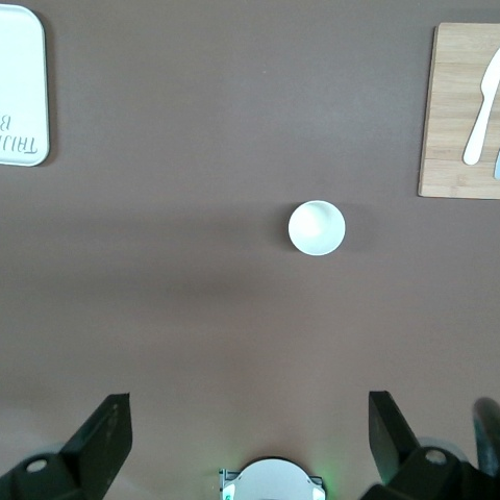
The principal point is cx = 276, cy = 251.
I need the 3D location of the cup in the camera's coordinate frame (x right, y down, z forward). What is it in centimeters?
(6.0, -3.7, 59.6)
